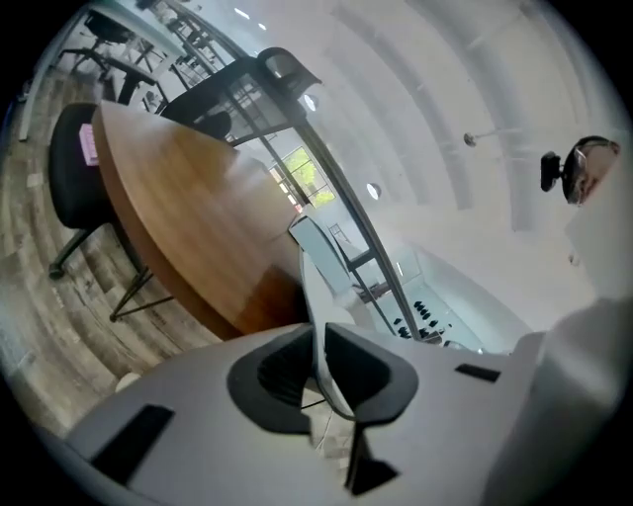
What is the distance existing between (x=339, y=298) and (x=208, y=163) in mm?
446

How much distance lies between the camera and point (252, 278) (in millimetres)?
153

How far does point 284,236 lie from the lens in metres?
0.316

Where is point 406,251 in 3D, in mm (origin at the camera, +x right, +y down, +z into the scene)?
(2390, 3, 3632)

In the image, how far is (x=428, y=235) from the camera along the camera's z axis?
113.26 inches

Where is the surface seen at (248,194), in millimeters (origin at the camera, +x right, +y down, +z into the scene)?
(-134, -112, 266)

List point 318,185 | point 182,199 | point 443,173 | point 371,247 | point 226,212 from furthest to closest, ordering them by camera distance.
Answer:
point 318,185
point 443,173
point 371,247
point 226,212
point 182,199

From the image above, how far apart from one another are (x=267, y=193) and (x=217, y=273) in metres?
0.330

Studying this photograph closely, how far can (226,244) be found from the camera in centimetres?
14.3

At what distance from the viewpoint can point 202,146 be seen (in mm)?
182

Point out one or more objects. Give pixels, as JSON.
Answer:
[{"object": "notebook", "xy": [309, 268]}]

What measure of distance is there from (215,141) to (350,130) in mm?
5768

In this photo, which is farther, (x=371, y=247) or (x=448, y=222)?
(x=448, y=222)

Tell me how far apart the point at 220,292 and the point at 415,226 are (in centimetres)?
427.8

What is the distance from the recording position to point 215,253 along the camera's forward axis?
0.122 meters

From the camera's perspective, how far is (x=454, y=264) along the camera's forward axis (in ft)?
6.453

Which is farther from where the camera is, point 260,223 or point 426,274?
point 426,274

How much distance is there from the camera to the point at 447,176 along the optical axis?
2.484 meters
